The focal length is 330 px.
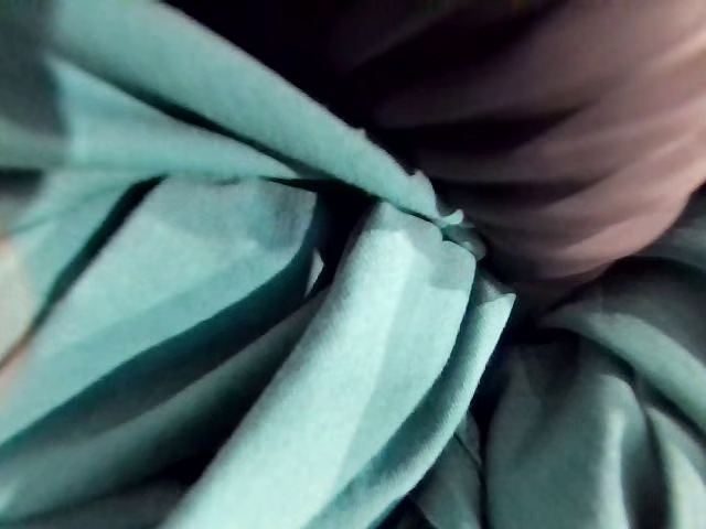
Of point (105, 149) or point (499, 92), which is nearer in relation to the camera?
point (499, 92)

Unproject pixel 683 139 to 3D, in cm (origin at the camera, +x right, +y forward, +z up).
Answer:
(5.3, 5.5, 2.3)

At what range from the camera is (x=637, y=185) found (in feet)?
0.197

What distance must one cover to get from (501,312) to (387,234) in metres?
0.038

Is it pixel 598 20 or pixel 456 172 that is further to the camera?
pixel 456 172

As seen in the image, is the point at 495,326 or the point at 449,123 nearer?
the point at 449,123

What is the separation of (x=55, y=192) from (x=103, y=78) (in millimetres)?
35

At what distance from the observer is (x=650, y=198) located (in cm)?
6.1

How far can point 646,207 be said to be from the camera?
0.209ft

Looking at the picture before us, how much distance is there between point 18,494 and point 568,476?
0.089 meters

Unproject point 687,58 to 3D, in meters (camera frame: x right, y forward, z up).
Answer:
(0.047, 0.047, 0.031)

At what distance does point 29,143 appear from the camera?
0.072m

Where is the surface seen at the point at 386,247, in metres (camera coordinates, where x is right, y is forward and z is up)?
(0.005, 0.063, 0.005)

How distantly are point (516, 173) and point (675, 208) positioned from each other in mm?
35

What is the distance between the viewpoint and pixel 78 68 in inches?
3.16

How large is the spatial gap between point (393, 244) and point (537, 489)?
0.058m

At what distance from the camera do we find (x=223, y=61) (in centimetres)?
4.1

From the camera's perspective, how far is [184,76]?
4.3 centimetres

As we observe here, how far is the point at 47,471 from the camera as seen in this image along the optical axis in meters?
0.043

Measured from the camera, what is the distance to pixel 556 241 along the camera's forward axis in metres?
0.071

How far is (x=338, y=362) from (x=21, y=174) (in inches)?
1.93
